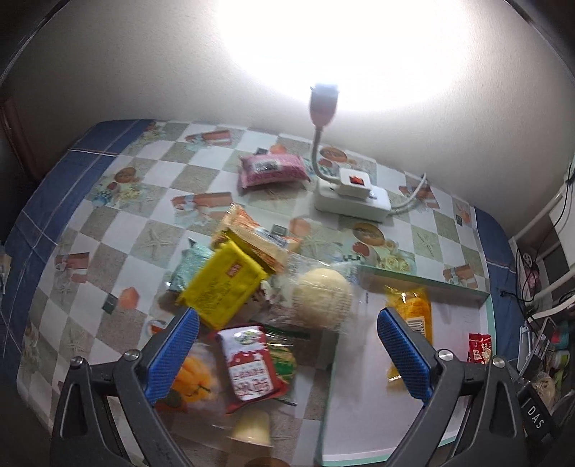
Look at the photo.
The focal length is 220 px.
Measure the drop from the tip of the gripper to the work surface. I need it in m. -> To bring its tips level with the work surface, the hand must descend 0.114 meters.
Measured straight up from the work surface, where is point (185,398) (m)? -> Measured up from the work surface, point (185,398) is at 0.044 meters.
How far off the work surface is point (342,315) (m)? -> Point (342,315) is 0.055 meters above the work surface.
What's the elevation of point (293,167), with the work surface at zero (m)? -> Relative to the work surface, the height of point (293,167) is 0.030 meters.
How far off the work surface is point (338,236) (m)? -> Point (338,236) is 0.000 meters above the work surface.
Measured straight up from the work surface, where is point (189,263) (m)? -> Point (189,263) is 0.026 meters above the work surface.
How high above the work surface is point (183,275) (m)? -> Relative to the work surface, the height of point (183,275) is 0.025 meters.
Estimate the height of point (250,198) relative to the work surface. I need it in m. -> Point (250,198) is 0.000 meters above the work surface.
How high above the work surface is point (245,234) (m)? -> Relative to the work surface, the height of point (245,234) is 0.037 meters.
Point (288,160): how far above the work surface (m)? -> Point (288,160) is 0.032 meters above the work surface.
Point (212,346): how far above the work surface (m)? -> Relative to the work surface, the height of point (212,346) is 0.035 meters.
